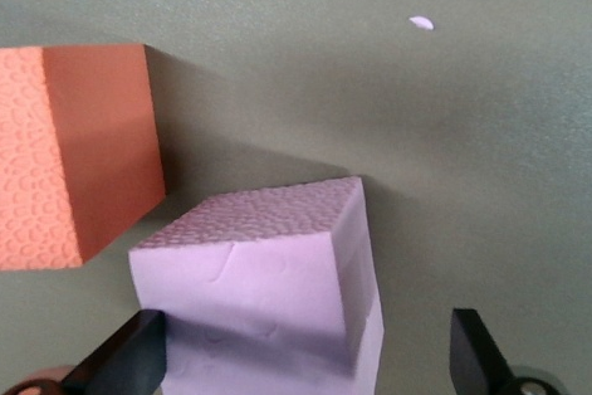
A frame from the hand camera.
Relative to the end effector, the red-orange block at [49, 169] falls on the left.
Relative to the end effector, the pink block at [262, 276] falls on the left.
